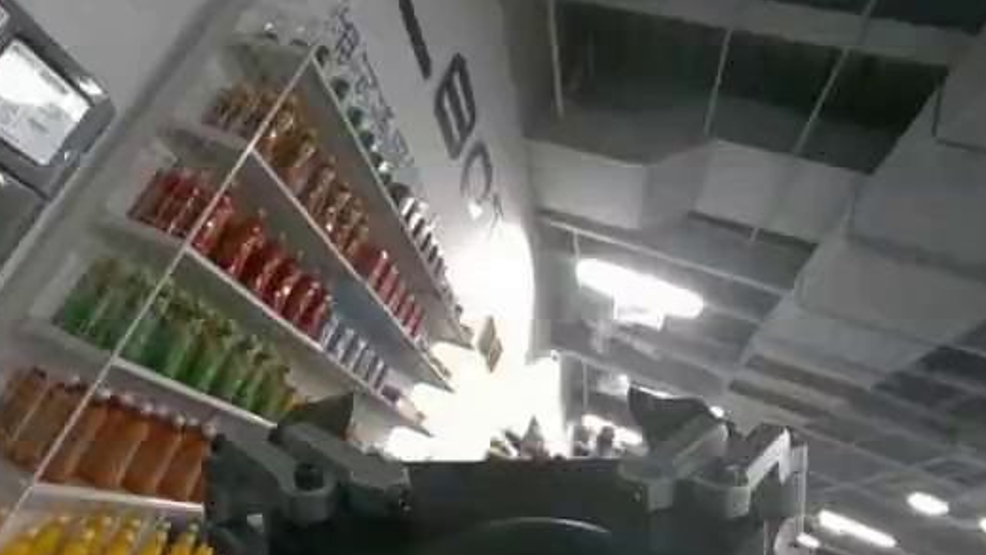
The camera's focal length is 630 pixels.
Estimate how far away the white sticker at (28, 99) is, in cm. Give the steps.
Real span: about 8.2 cm
Edge pixels: (1, 137), (51, 70)
Apparent span = sqrt((51 - 1)^2 + (137 - 70)^2) = 84 px
Depth = focal length * real span / apparent span = 630 * 8.2 / 84 = 61.5 cm
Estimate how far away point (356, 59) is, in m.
2.530
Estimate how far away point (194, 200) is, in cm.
170.5
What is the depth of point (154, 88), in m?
1.747
